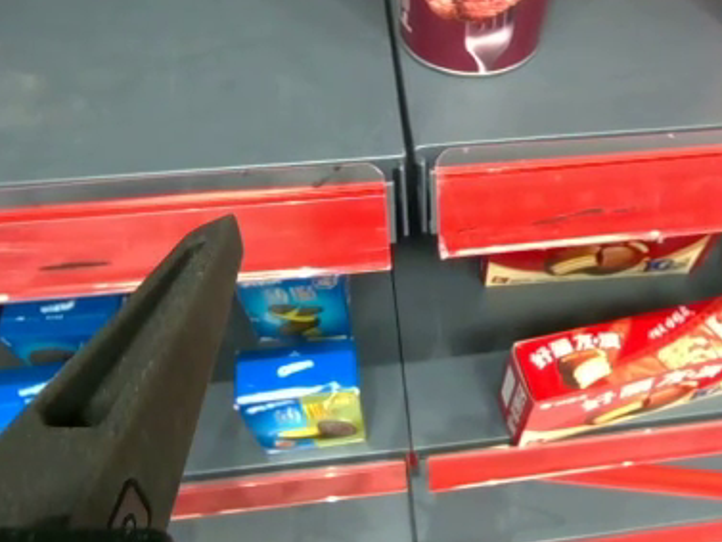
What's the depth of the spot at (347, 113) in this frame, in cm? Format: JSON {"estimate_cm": 26.7}
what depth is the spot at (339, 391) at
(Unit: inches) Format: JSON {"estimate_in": 18.9}
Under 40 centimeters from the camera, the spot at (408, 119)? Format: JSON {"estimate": true}
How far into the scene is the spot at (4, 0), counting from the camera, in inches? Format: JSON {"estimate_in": 13.2}
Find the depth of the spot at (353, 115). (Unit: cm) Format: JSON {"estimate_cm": 26.6}
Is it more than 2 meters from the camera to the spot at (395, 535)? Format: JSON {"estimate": false}
